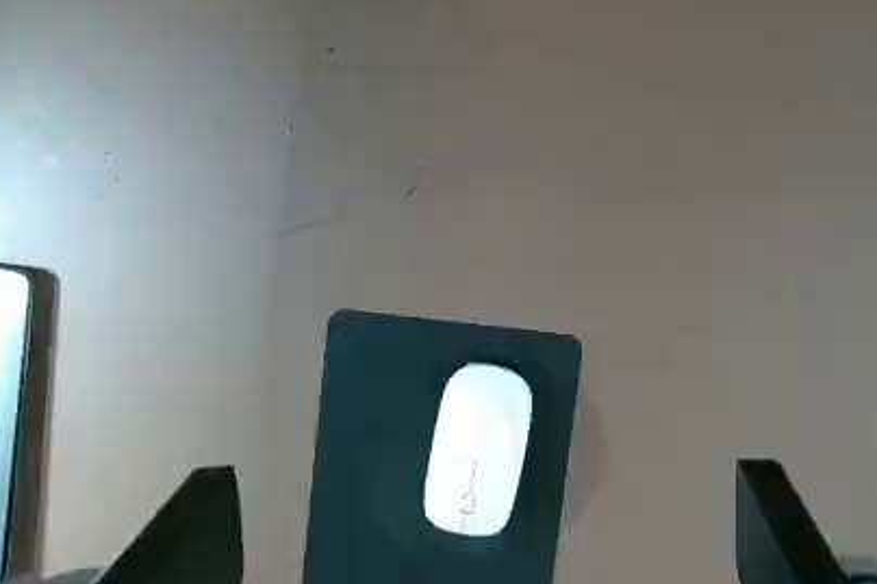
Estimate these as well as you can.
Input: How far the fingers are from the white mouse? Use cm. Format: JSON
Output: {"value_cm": 37.1}
